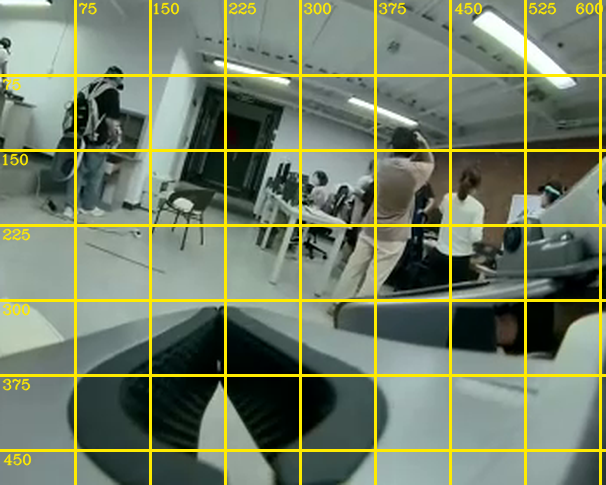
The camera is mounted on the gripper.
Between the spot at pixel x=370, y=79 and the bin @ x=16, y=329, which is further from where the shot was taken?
I think the spot at pixel x=370, y=79.
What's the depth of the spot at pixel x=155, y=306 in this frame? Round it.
Depth: 1.5 meters.
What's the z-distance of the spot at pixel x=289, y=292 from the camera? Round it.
Close to 2.6 meters.
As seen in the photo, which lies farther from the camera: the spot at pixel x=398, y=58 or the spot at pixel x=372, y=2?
The spot at pixel x=398, y=58, it's more distant.
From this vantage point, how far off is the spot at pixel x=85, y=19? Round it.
The depth is 2.0 meters.
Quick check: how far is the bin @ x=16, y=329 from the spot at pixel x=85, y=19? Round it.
Just about 4.4 meters.
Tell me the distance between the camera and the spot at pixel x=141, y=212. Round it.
Around 3.1 meters.
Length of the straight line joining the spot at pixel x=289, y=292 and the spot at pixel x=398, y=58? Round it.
I get 3.1 meters.
